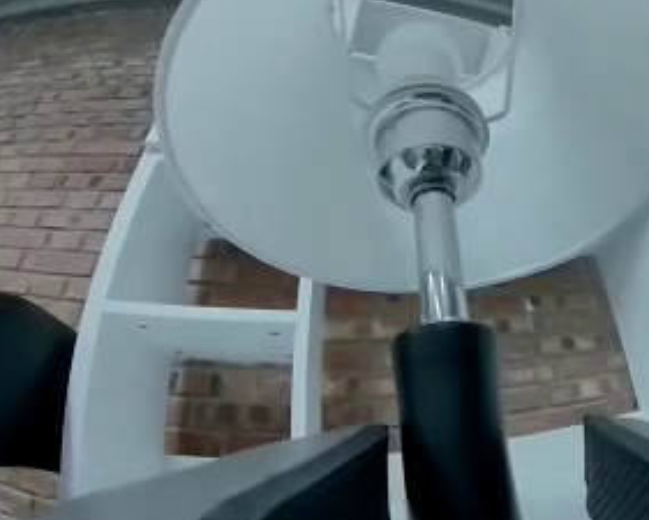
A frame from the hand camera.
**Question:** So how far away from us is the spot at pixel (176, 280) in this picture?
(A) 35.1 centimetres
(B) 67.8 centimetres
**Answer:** (B)

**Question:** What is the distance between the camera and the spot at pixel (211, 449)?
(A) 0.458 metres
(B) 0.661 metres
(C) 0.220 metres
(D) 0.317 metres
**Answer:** (B)

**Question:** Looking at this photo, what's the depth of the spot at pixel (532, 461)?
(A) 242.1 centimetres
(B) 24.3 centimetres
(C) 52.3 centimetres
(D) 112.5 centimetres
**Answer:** (C)

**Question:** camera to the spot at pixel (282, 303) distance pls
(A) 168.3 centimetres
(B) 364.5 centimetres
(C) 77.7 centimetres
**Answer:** (C)

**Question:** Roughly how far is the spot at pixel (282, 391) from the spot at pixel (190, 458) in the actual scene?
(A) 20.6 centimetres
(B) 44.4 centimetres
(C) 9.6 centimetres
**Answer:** (A)

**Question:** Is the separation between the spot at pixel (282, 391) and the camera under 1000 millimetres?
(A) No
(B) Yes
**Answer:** (B)

